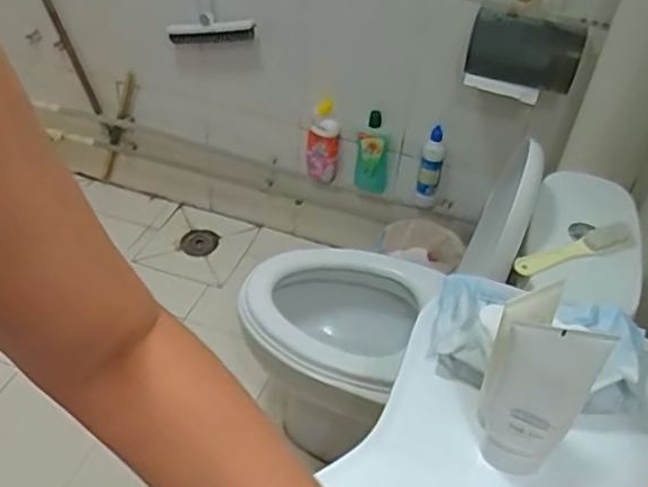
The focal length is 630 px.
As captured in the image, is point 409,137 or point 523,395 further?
point 409,137

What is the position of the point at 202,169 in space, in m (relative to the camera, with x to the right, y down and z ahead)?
(-0.369, -0.226, 1.925)

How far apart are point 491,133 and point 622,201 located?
0.41 meters

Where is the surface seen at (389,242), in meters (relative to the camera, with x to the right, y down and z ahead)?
(0.177, -0.004, 1.717)

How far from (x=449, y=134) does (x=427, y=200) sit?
22.9 centimetres

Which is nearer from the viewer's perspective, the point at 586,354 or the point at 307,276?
the point at 586,354

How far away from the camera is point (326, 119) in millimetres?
1651

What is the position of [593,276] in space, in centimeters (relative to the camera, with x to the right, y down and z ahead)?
(41.5, 5.0, 96.9)

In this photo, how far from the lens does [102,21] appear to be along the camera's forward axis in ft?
5.63

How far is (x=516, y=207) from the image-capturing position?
1.19m

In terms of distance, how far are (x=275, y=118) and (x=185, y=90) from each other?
0.27 m

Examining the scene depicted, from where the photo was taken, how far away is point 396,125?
155.5 cm

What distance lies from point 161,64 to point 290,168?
45.4 centimetres

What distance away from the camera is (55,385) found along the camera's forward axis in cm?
36.9

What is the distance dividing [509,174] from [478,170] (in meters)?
0.09

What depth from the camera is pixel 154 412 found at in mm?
357

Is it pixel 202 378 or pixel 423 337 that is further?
pixel 423 337

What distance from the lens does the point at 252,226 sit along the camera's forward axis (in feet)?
6.47

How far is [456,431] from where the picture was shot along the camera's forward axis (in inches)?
23.59

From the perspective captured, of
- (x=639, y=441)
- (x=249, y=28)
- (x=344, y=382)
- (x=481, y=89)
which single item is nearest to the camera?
(x=639, y=441)

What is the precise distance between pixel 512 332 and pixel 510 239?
0.81 meters

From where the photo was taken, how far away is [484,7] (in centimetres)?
131.2

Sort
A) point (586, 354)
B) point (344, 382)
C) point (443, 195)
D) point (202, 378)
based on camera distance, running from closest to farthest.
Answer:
point (202, 378), point (586, 354), point (344, 382), point (443, 195)
